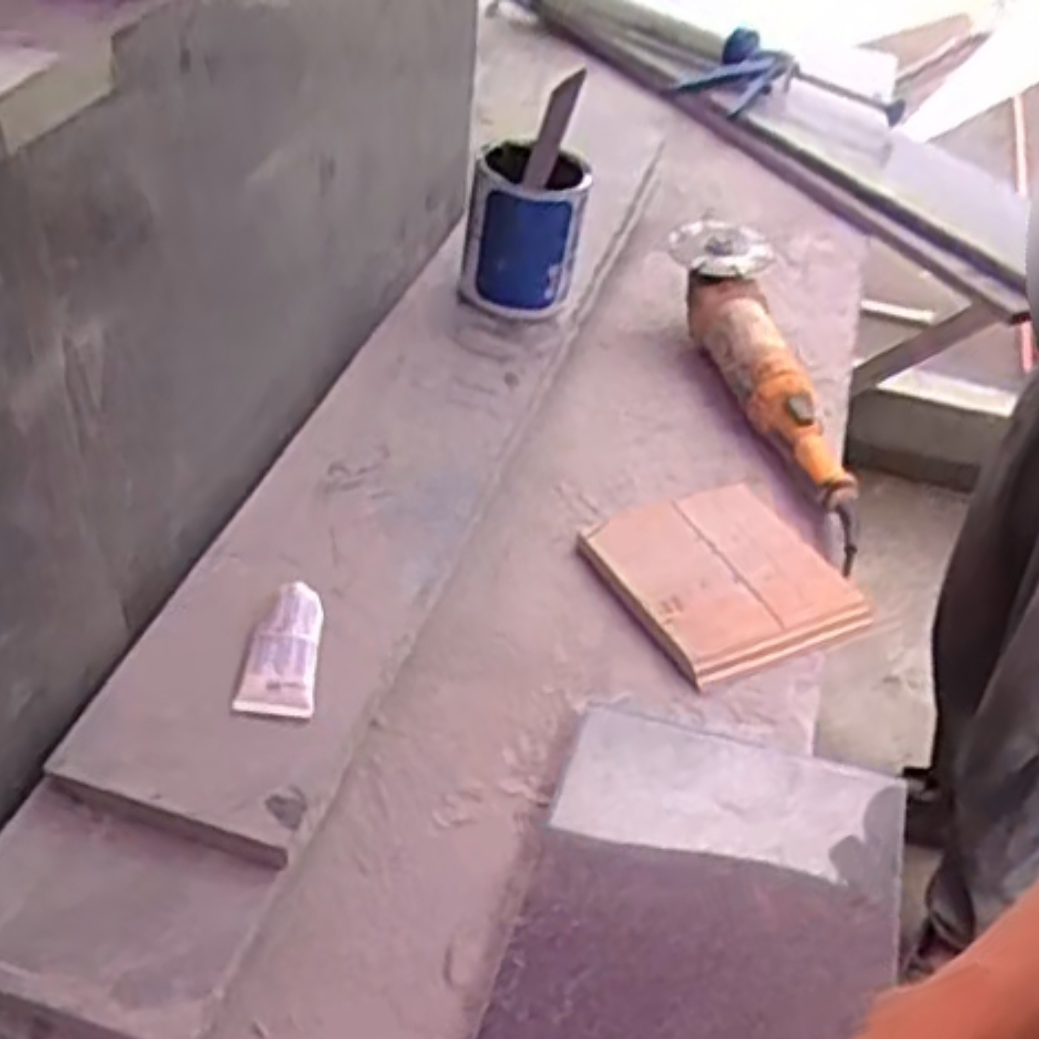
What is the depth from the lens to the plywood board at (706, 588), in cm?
98.3
